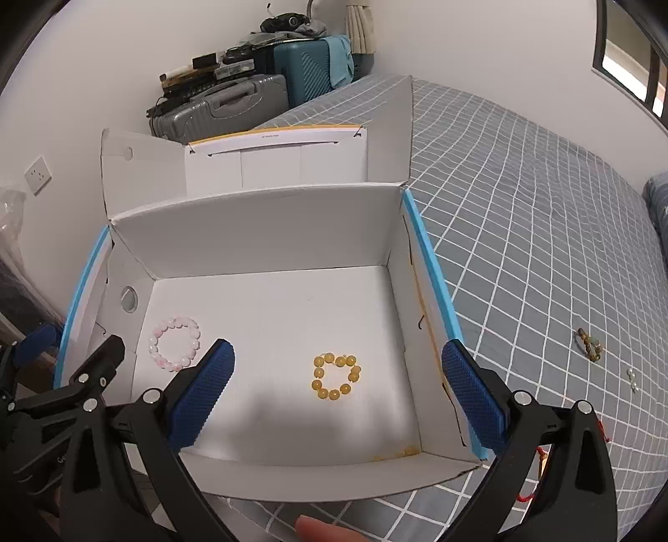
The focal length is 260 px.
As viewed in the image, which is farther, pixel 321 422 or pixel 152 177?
pixel 152 177

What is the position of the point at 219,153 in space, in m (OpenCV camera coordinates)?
(-0.221, -0.216, 0.394)

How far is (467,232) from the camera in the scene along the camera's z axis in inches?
14.63

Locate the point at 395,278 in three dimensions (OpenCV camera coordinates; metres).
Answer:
(0.060, 0.007, 0.278)

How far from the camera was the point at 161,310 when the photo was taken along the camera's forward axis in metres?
0.272

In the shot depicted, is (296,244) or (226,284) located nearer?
(296,244)

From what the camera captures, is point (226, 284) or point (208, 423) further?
point (226, 284)

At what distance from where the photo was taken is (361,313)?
0.912ft

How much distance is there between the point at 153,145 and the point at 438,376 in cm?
46.4

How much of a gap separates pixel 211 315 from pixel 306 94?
87.2cm

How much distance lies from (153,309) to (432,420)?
1.129ft

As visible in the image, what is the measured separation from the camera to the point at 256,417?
0.689 ft

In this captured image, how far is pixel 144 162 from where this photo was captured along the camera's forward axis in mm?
265

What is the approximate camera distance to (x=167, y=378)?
0.223 m

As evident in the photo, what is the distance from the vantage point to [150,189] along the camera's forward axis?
0.287m

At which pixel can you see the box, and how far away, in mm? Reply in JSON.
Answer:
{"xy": [259, 225], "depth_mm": 247}

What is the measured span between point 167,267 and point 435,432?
1.146 ft

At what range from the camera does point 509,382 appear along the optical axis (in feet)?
0.729
